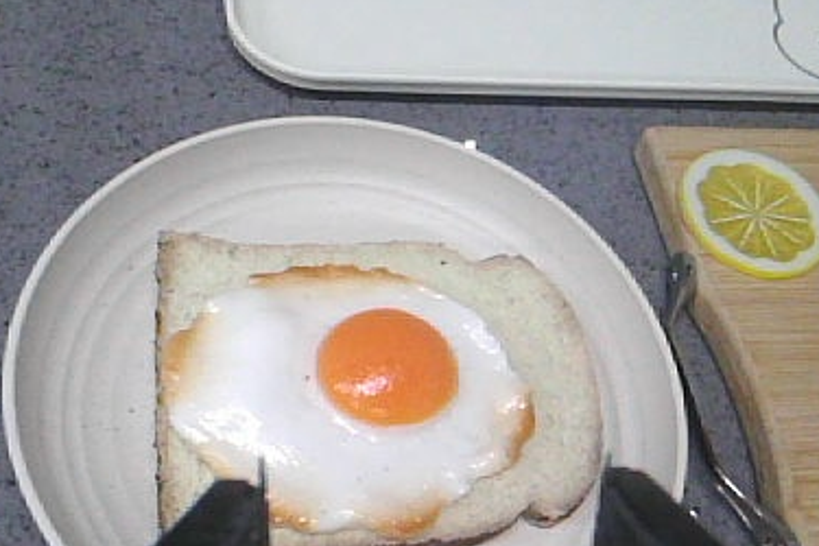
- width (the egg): 0.088 meters
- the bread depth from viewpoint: 0.349 meters
